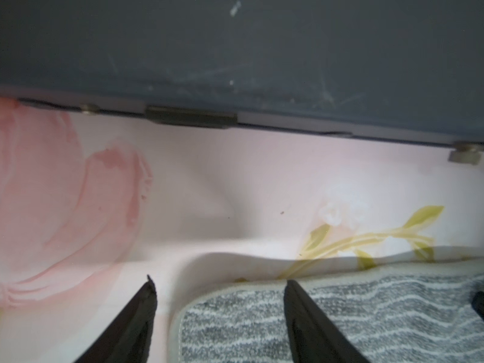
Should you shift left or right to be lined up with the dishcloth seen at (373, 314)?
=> Right.
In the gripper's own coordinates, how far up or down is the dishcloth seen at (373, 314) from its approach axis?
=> Down 57 mm.
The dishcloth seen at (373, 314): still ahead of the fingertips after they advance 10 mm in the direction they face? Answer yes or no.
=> Yes.
